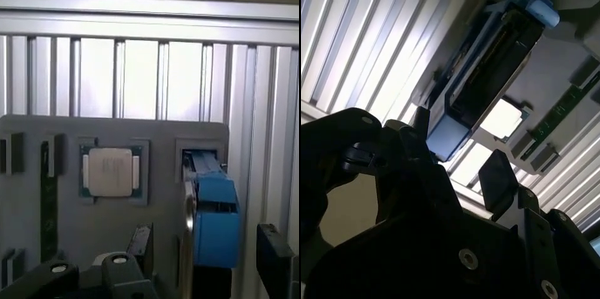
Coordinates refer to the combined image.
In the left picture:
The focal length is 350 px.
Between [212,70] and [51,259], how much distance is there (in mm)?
220

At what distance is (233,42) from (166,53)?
6.0cm

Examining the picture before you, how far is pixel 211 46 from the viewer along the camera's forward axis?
0.302 meters

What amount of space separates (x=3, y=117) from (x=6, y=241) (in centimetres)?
11.6

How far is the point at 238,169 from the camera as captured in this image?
0.312 m

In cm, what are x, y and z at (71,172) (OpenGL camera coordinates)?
(-6.9, -2.0, -31.7)

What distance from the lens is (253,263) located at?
324 mm

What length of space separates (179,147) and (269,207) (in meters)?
0.102

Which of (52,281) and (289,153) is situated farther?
(289,153)

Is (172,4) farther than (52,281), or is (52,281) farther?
(172,4)

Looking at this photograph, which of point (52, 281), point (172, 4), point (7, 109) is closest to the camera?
point (52, 281)

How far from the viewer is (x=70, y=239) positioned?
0.327 meters

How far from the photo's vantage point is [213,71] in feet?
0.995

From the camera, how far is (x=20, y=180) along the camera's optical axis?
322 millimetres

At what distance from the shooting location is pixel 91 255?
327 millimetres

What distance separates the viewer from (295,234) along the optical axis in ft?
1.039

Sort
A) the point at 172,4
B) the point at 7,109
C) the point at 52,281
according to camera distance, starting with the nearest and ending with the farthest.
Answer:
the point at 52,281, the point at 172,4, the point at 7,109

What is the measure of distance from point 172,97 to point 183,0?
85 millimetres

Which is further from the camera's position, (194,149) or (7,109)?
(7,109)

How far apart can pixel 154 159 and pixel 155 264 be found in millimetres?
99

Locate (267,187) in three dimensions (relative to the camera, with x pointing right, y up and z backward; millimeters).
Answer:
(110, -35, -314)

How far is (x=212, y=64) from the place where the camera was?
0.303 metres

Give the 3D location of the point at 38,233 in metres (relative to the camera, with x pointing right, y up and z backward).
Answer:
(-0.093, -0.070, -0.299)
